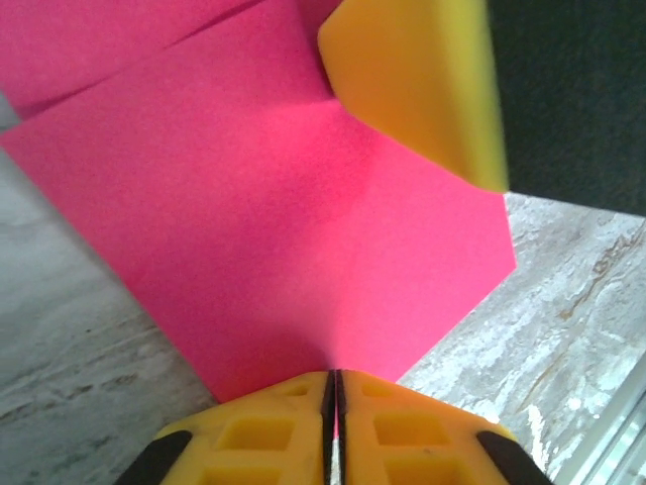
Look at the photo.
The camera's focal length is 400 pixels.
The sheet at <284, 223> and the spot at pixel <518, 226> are 83 mm apart.
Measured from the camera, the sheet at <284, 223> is 79 mm away.
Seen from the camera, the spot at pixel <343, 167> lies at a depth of 84 mm.
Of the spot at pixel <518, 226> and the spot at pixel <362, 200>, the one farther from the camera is the spot at pixel <518, 226>.
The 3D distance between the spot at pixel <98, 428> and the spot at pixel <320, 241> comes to 53 mm.
